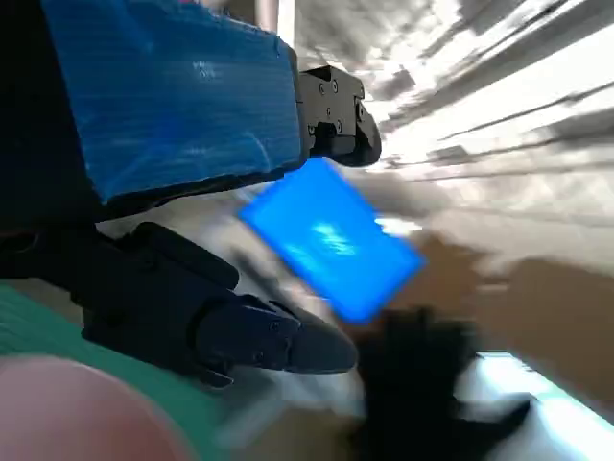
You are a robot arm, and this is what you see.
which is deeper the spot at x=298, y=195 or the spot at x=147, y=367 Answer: spot at x=298, y=195
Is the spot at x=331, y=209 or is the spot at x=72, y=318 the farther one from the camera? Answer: spot at x=331, y=209
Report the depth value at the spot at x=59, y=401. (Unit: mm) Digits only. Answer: 266
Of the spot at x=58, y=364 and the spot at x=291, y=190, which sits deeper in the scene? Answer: spot at x=291, y=190
